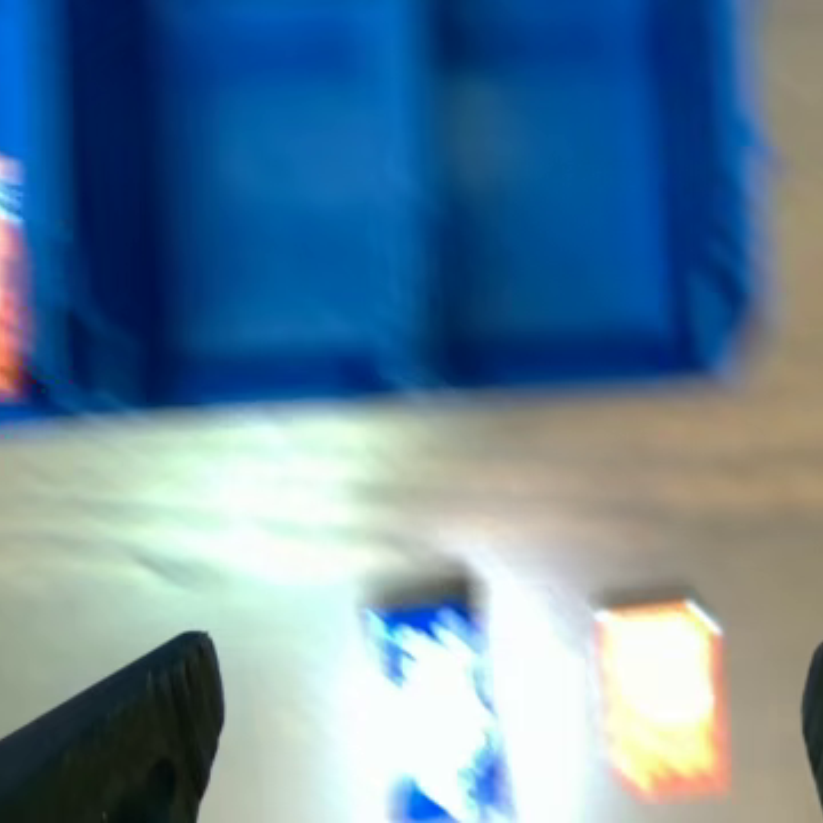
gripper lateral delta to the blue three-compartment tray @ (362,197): left by 6.4 cm
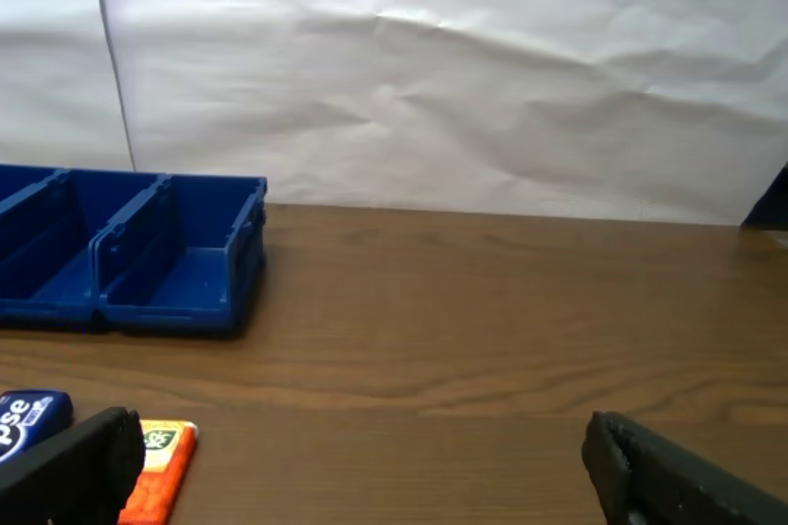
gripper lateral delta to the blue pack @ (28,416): left by 19.6 cm
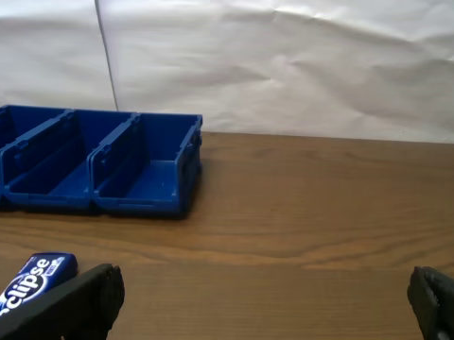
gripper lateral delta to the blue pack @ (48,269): left by 19.6 cm
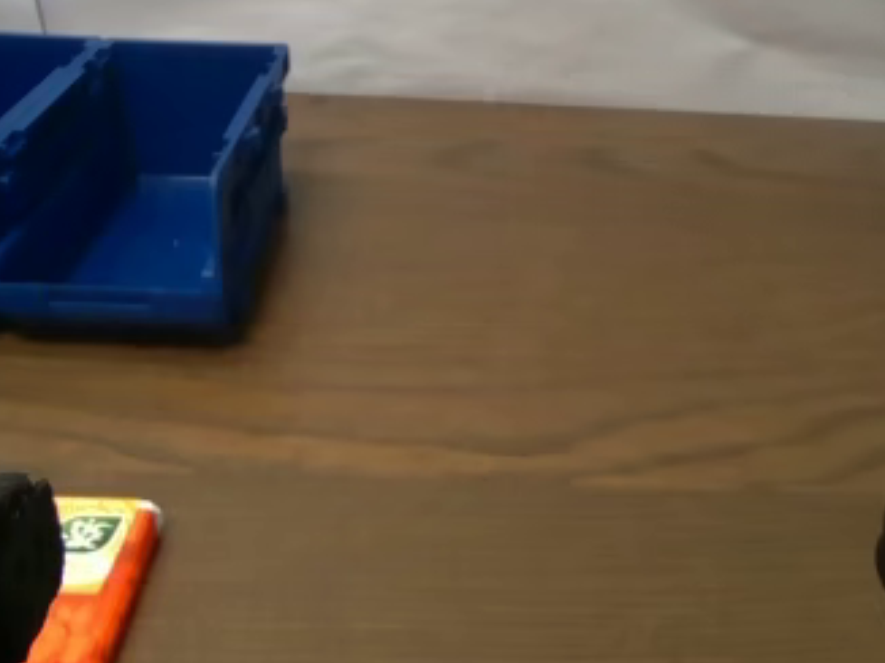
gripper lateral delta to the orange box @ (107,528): left by 11.8 cm
